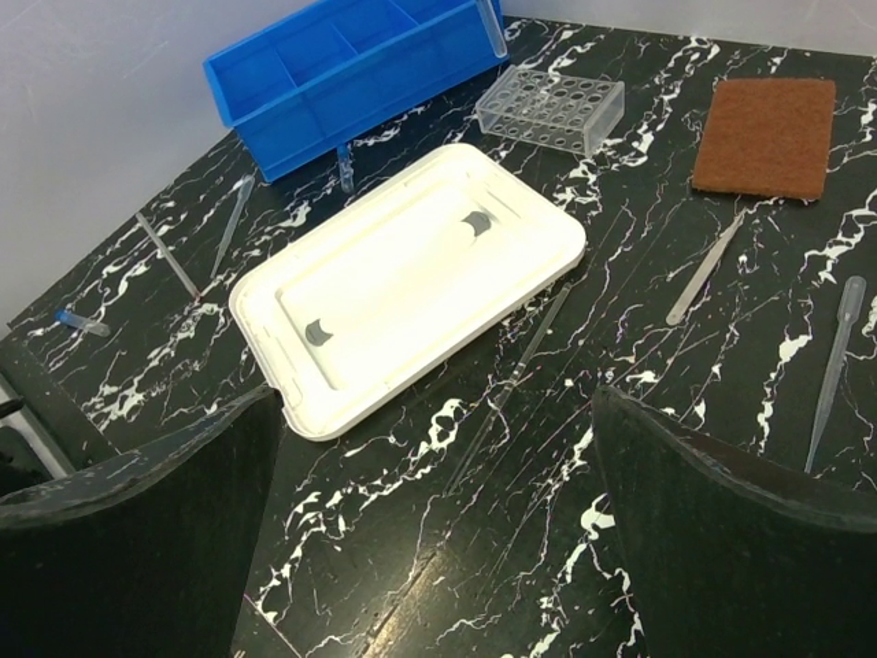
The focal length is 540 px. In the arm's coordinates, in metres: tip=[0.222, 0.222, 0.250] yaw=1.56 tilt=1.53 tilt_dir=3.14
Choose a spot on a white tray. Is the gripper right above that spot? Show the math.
White tray: pixel (370, 300)
Going straight down, the gripper lands at: (547, 591)
Gap right in the image ~ -0.128 m
Gap up in the image ~ 0.251 m
Image right, in the arm's axes = (cos(yaw), sin(yaw)) = (cos(1.56), sin(1.56)) = (0.011, 1.000)
Image up, in the arm's axes = (-sin(yaw), cos(yaw)) = (-1.000, 0.011)
Move = gap right * image right + gap up * image up = -0.128 * (0.011, 1.000) + 0.251 * (-1.000, 0.011) = (-0.252, -0.125) m
Target = tip + move = (0.222, 0.222) + (-0.252, -0.125) = (-0.030, 0.097) m
Distance to move = sqrt((-0.252)**2 + (-0.125)**2) = 0.281 m
Lined up (within 0.02 m)? 0.281 >= 0.02, so no
